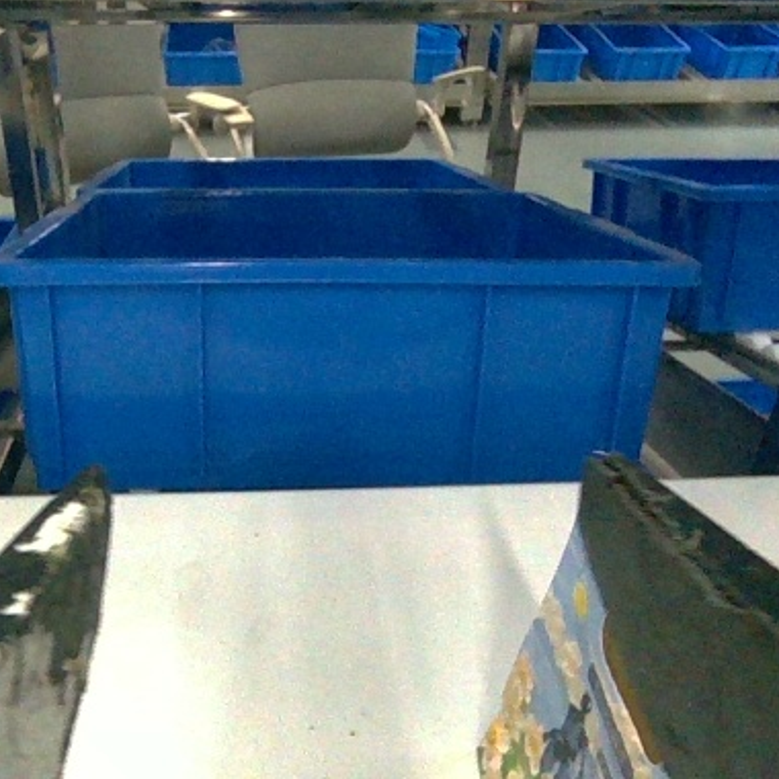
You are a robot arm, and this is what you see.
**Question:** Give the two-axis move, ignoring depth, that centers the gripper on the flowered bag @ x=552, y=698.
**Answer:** right 3.4 inches, then down 7.9 inches

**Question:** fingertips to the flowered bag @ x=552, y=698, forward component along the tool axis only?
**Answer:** 4.2 inches

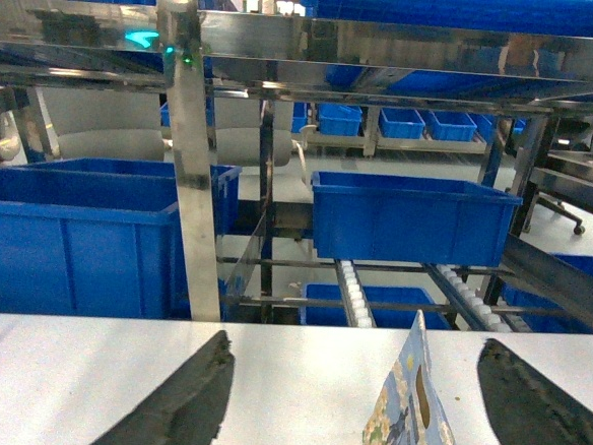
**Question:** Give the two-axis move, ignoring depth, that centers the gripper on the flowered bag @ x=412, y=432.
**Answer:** right 2.2 inches, then down 7.0 inches

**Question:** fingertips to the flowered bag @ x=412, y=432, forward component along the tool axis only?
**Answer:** 4.1 inches

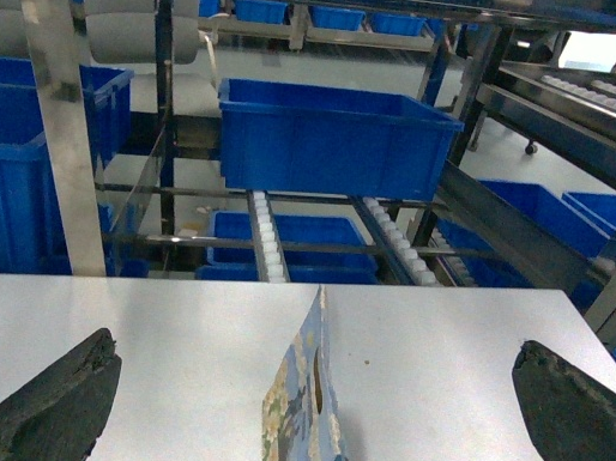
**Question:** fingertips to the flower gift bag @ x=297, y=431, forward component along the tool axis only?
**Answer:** 5.5 inches

